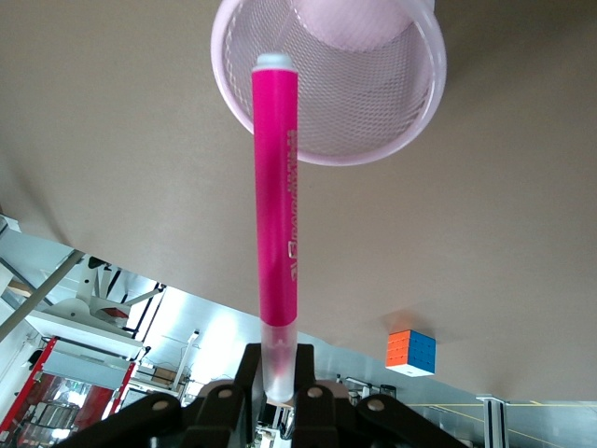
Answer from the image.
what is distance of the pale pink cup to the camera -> 17.2 cm
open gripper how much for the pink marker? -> 1.2 cm
